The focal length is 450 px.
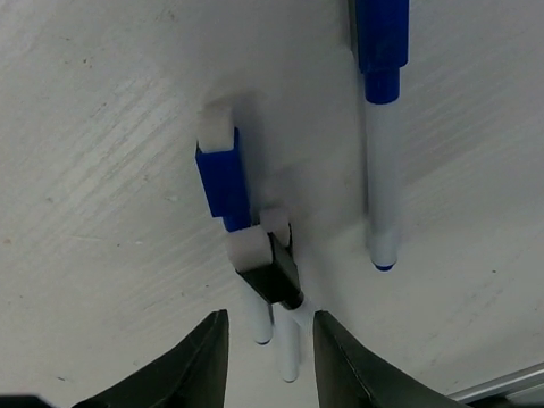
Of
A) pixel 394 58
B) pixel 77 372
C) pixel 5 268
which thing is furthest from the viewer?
pixel 77 372

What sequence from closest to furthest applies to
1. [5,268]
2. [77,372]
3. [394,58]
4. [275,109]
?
1. [394,58]
2. [275,109]
3. [5,268]
4. [77,372]

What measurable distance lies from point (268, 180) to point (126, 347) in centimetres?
11.4

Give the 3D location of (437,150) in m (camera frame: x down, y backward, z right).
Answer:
(-0.016, -0.137, 0.051)

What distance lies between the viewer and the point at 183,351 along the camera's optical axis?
0.108 metres

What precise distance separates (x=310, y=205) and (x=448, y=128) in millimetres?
48

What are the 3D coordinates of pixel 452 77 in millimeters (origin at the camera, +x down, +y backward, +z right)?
(-34, -122, 49)

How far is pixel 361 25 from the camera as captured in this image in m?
0.100

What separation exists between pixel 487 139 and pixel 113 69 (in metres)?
0.109

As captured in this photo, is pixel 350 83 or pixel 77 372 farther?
pixel 77 372

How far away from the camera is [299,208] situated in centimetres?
15.0

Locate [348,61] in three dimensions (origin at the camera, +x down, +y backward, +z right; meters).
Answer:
(-0.037, -0.118, 0.020)

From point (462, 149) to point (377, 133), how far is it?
3.1 centimetres

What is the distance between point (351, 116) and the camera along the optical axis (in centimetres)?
12.8

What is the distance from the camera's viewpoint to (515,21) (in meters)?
0.113

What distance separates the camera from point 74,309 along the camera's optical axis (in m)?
0.180

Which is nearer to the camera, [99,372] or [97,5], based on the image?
[97,5]

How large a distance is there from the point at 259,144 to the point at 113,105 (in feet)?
0.138

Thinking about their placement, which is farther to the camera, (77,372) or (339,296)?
(77,372)

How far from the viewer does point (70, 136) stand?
12.9 cm

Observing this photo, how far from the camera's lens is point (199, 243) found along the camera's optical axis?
15.9 cm

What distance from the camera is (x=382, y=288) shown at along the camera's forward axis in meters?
0.180

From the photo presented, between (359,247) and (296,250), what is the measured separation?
0.023 meters
